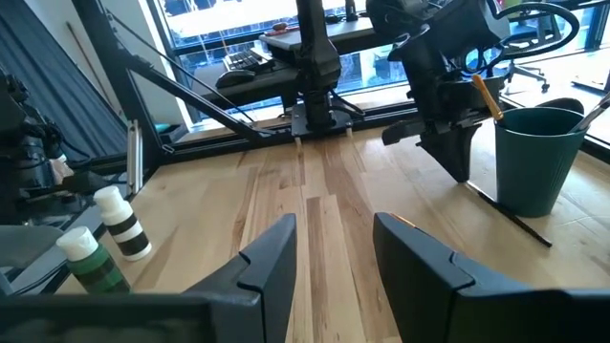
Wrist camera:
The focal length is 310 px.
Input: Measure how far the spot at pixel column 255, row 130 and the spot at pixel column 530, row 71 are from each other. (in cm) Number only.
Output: 347
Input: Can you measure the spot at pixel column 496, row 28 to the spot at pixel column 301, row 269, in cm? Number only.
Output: 35
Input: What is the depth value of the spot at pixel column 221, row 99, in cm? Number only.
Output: 84
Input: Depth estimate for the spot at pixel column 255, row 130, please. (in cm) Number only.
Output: 66
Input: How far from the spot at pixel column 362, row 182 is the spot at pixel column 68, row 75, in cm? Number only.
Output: 311
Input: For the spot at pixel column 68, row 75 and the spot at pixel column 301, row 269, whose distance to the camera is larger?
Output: spot at pixel column 68, row 75
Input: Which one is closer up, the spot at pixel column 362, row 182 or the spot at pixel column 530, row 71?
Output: spot at pixel column 362, row 182
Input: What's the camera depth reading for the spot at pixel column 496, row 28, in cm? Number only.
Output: 35
